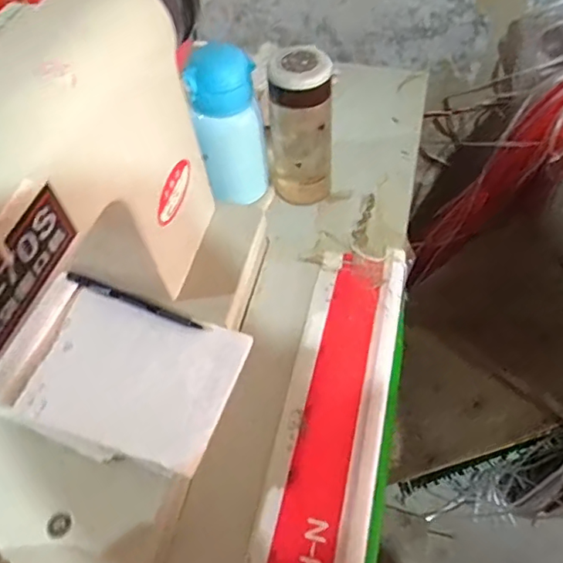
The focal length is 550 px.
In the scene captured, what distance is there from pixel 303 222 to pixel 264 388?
203mm

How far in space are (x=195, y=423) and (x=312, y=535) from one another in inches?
5.05

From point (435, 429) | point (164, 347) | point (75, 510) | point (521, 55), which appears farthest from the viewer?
point (435, 429)

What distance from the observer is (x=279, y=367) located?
0.53 m

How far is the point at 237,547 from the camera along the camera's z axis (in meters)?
0.45

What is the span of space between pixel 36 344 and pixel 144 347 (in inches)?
3.65

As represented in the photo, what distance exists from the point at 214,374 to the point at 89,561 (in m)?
0.16

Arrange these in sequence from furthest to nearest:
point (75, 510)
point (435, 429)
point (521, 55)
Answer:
1. point (435, 429)
2. point (521, 55)
3. point (75, 510)

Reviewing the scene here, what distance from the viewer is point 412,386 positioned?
41.56 inches

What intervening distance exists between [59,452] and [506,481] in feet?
2.95

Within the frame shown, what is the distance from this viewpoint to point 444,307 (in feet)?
3.48

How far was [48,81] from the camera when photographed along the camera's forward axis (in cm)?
33.3

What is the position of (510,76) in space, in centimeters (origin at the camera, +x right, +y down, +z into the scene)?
(37.2, -33.4, 87.3)

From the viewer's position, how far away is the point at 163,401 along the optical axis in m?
0.46

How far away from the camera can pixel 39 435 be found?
44.5 cm

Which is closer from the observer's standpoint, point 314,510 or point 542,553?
point 314,510

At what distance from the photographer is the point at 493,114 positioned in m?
0.93

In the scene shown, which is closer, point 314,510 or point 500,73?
point 314,510

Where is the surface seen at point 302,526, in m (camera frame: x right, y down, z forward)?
(0.017, 0.197, 0.445)

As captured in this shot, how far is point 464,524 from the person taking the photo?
3.465ft

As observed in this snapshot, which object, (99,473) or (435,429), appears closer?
(99,473)

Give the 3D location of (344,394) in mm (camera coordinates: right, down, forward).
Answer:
(58, 103, 501)

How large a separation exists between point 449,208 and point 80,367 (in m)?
0.76
